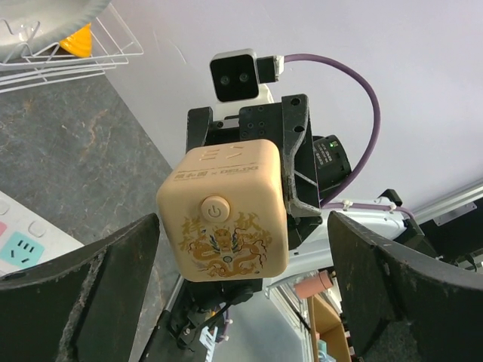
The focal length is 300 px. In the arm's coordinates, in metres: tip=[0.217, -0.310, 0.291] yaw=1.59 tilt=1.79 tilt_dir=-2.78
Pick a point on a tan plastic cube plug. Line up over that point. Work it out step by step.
Tan plastic cube plug: pixel (223, 214)
Going straight down, the gripper lands at: (242, 219)
Error right in the picture ≈ -0.015 m
Error up in the picture ≈ -0.017 m
Picture right, in the arm's axes = (cos(yaw), sin(yaw)) = (cos(1.59), sin(1.59)) = (-0.019, 1.000)
Picture up, in the arm's axes = (-sin(yaw), cos(yaw)) = (-1.000, -0.019)
Move = error right * picture right + error up * picture up = -0.015 * (-0.019, 1.000) + (-0.017) * (-1.000, -0.019) = (0.017, -0.015) m
Goal = tip + move = (0.217, -0.310) + (0.017, -0.015) = (0.234, -0.325) m
Distance to move = sqrt(0.017^2 + (-0.015)^2) = 0.023 m
Lined up to begin with (within 0.02 m)? 0.023 >= 0.02, so no
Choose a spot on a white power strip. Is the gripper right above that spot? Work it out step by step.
White power strip: pixel (31, 241)
Going straight down, the gripper lands at: (242, 219)
Error right in the picture ≈ -0.035 m
Error up in the picture ≈ 0.122 m, after correcting for the viewing angle (in raw pixels, the point is below the landing spot)
Picture right, in the arm's axes = (cos(yaw), sin(yaw)) = (cos(1.59), sin(1.59)) = (-0.019, 1.000)
Picture up, in the arm's axes = (-sin(yaw), cos(yaw)) = (-1.000, -0.019)
Move = error right * picture right + error up * picture up = -0.035 * (-0.019, 1.000) + 0.122 * (-1.000, -0.019) = (-0.121, -0.037) m
Goal = tip + move = (0.217, -0.310) + (-0.121, -0.037) = (0.096, -0.347) m
Distance to move = sqrt((-0.121)^2 + (-0.037)^2) = 0.127 m
Lined up (within 0.02 m)? 0.127 >= 0.02, so no
